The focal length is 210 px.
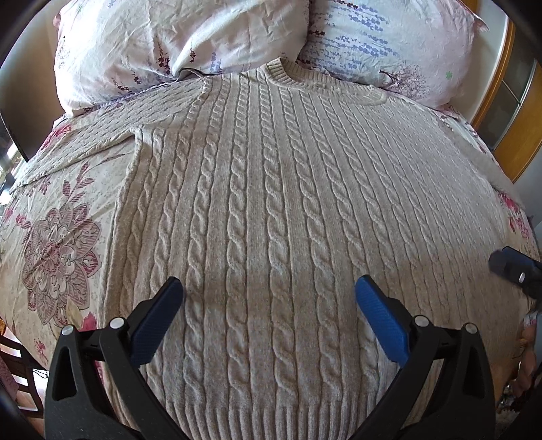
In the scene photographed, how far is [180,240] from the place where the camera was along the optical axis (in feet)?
0.430

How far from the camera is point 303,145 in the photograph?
19.0cm

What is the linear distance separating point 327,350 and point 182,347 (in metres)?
0.083

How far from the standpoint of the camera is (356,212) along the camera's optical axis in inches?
5.94

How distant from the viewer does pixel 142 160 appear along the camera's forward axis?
16.0 cm

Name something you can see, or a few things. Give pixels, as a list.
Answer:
- floral quilt (58, 247)
- dark chair (17, 369)
- wooden-framed cabinet (512, 102)
- cream cable-knit sweater (264, 203)

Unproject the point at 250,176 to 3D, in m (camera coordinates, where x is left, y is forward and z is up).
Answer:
(0.015, 0.162, 0.036)

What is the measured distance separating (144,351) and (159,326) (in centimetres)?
1.7

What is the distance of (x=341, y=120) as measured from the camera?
22.8 cm

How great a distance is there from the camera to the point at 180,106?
22.6 cm

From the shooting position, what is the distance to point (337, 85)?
0.298m

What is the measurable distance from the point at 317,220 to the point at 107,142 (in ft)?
0.838

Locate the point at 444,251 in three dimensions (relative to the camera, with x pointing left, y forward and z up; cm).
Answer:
(-15.6, 13.6, -2.7)

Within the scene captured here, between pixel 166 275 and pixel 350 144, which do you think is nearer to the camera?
pixel 166 275

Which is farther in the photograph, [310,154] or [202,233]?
[310,154]

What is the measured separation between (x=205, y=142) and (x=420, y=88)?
445mm

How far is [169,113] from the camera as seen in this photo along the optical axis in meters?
0.216

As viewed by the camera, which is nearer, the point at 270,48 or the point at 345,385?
the point at 345,385
